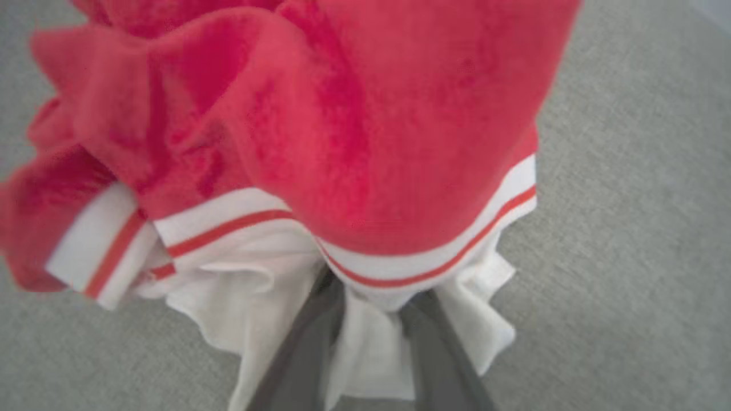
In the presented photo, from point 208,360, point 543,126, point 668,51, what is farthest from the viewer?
point 668,51

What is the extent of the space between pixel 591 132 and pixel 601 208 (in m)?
0.034

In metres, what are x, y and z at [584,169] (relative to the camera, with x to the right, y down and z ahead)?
(0.089, -0.014, 0.113)

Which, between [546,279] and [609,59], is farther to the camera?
[609,59]

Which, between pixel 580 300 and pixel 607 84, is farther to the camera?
pixel 607 84

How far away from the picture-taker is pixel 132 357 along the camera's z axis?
0.095 metres

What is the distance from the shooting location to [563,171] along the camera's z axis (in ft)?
0.368

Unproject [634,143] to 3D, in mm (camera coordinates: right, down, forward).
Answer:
(117, -27, 120)

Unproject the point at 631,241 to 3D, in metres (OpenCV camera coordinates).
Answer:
(0.104, 0.014, 0.108)

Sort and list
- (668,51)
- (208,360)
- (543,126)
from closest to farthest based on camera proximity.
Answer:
1. (208,360)
2. (543,126)
3. (668,51)

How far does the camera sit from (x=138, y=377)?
9.4 cm

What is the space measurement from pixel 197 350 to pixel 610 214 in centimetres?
16.0

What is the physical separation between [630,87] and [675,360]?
118 mm

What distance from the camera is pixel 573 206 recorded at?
0.357 feet

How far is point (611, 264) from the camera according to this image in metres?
0.105

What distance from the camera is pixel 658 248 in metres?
0.108

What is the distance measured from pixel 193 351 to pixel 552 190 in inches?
5.62

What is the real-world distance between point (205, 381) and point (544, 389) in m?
0.114

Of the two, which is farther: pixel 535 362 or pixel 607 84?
pixel 607 84

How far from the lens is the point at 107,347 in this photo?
3.77 inches

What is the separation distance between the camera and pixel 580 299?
10.1 centimetres

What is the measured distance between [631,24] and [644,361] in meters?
0.167

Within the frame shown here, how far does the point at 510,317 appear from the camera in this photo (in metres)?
0.096
